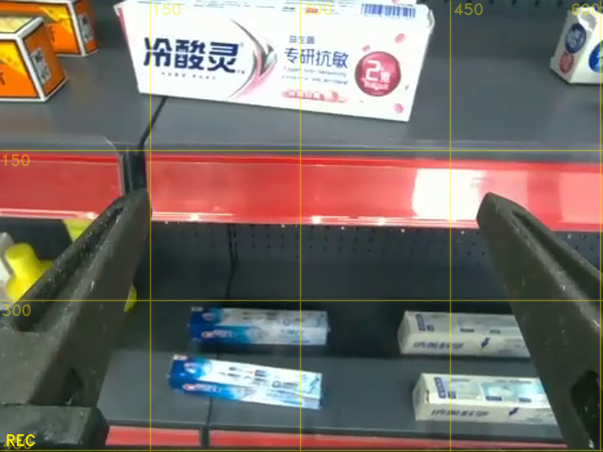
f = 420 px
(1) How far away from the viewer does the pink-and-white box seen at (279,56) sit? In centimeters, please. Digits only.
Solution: 26.2
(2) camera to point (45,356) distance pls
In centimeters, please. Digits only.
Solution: 7.1
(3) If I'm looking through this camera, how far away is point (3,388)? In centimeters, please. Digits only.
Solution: 6.5
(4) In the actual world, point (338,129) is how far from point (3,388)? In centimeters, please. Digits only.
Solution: 22.9
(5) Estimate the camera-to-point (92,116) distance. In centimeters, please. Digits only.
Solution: 26.1
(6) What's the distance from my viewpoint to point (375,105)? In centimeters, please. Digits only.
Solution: 27.2
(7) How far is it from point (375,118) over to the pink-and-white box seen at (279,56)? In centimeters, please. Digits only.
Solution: 7.3
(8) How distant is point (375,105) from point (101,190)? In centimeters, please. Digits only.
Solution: 17.8
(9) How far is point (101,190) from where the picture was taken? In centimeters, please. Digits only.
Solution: 24.8
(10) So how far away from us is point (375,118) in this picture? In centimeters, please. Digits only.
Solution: 27.8
